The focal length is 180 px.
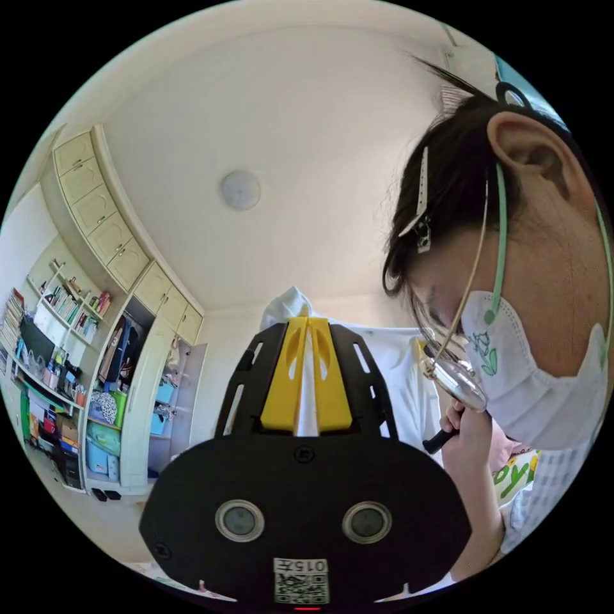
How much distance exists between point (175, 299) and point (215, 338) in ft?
2.855

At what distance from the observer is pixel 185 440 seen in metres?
1.643

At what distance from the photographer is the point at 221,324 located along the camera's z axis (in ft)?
8.979

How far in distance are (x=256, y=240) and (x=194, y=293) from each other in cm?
147.3

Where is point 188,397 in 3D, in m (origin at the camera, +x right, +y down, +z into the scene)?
(-1.721, 1.205, 2.027)

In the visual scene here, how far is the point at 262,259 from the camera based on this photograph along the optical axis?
7.186 ft

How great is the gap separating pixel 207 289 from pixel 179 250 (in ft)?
2.558

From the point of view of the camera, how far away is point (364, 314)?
106.87 inches

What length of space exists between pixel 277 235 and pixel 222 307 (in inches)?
66.25

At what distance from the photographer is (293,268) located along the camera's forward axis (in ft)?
7.748

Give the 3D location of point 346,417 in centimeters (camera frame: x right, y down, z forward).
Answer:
(1.4, 4.0, 6.1)

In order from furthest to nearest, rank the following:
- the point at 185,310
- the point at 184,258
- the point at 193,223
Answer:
the point at 185,310 > the point at 184,258 > the point at 193,223

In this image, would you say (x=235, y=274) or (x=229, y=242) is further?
(x=235, y=274)

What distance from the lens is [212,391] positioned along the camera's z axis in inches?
81.62

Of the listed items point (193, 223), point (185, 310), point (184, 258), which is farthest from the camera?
point (185, 310)

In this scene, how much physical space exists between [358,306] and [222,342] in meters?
2.211

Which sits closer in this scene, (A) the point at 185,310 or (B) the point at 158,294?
(B) the point at 158,294

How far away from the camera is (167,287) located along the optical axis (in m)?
2.082

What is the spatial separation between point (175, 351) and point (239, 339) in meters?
1.041

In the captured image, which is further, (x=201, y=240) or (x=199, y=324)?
(x=199, y=324)

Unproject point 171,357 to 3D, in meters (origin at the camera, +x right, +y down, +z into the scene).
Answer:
(-2.044, 0.666, 2.111)

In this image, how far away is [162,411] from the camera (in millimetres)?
1731

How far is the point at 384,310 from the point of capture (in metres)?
2.701
